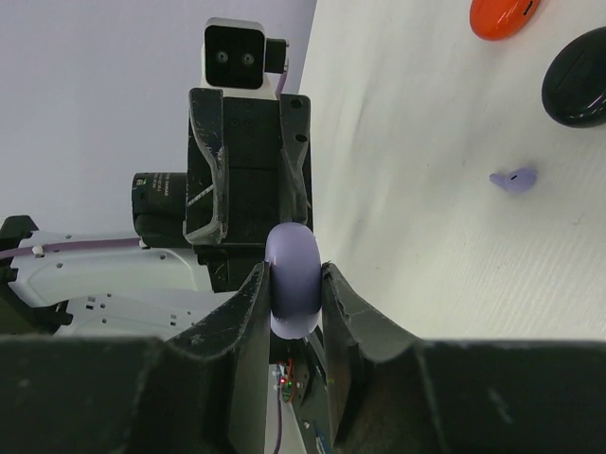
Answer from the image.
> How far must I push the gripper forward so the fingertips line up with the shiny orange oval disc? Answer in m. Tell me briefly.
The shiny orange oval disc: 0.180 m.
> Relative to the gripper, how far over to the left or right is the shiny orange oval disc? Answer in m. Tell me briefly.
Close to 0.131 m right.
